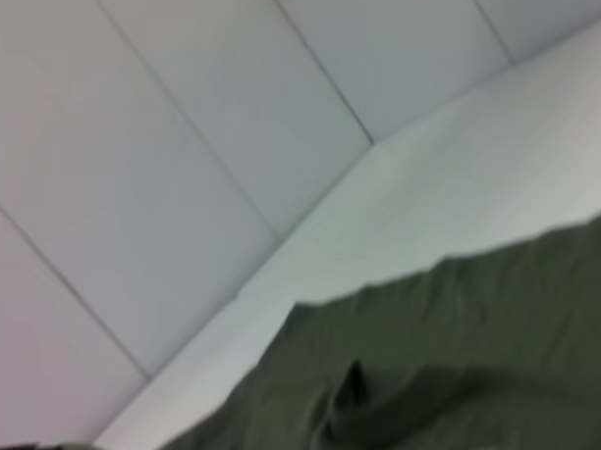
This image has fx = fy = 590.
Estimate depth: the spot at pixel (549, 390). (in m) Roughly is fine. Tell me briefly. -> 0.3 metres.
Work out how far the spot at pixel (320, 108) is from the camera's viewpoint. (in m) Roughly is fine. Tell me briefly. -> About 1.4 metres from the camera.
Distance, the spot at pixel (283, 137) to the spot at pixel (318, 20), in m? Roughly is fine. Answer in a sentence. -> I'd say 0.3 metres.
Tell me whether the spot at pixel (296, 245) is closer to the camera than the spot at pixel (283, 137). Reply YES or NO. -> YES.
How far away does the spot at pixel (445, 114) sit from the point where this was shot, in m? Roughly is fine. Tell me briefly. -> Close to 1.2 metres.
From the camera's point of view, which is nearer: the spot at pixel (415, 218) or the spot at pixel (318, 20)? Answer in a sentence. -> The spot at pixel (415, 218) sits closer.
